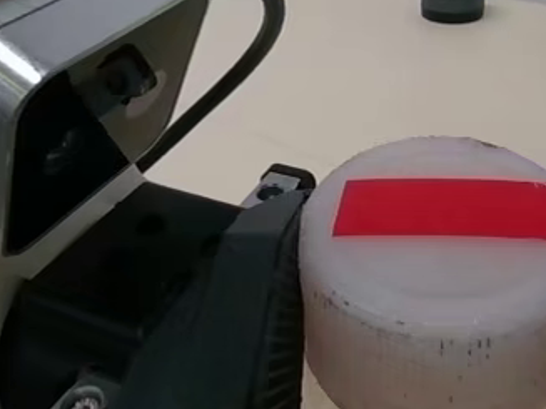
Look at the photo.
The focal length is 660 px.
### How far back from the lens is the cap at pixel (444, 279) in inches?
Roughly 3.0 inches

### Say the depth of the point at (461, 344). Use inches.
Roughly 2.9 inches

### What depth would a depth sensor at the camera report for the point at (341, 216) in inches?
Roughly 3.4 inches

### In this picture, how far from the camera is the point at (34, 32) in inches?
Roughly 3.5 inches

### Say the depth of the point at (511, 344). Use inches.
Roughly 2.9 inches

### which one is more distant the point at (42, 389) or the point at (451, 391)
The point at (42, 389)

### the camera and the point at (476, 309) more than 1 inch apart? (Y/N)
Y

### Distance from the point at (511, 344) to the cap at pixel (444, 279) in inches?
Roughly 0.4 inches

